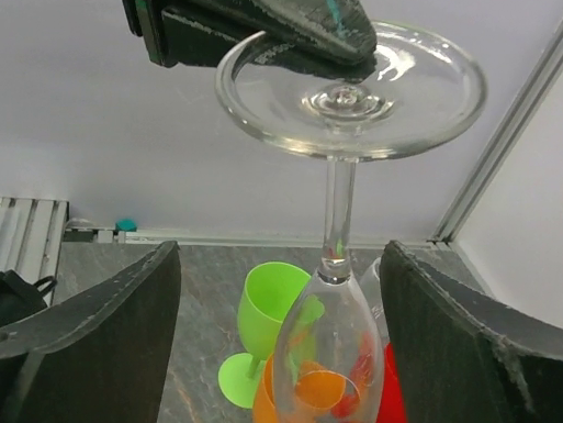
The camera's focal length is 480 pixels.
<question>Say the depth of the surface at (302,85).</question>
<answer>About 12.9cm.</answer>
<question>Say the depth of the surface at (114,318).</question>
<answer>About 9.1cm.</answer>
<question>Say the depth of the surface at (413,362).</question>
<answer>About 11.2cm.</answer>
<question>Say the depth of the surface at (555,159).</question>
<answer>About 75.7cm.</answer>
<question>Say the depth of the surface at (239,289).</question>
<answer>About 69.8cm.</answer>
